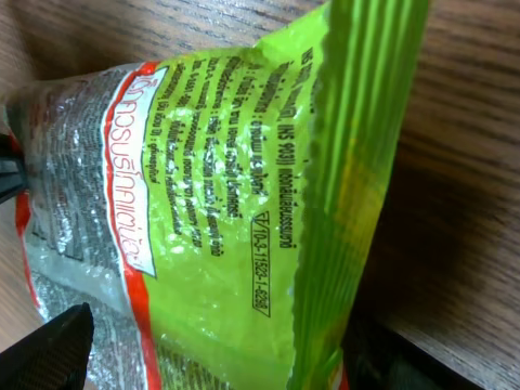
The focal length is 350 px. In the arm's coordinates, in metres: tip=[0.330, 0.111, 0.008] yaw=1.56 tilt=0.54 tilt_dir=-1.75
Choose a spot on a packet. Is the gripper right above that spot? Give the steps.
Packet: at (196, 222)
Going straight down, the gripper lands at: (215, 322)
Gap right in the image ≈ 0.005 m (as if seen from straight overhead; perspective puts the point's pixel left of the landing spot)
Gap up in the image ≈ 0.037 m
Image right, in the arm's axes = (cos(yaw), sin(yaw)) = (cos(1.56), sin(1.56)) = (0.011, 1.000)
Image up, in the arm's axes = (-sin(yaw), cos(yaw)) = (-1.000, 0.011)
Move = gap right × image right + gap up × image up = 0.005 × (0.011, 1.000) + 0.037 × (-1.000, 0.011) = (-0.037, 0.005) m
Goal = tip + move = (0.330, 0.111) + (-0.037, 0.005) = (0.293, 0.116) m
Length of the move = √((-0.037)² + 0.005²) = 0.037 m
Lined up (within 0.02 m)? 0.037 ≥ 0.02, so no
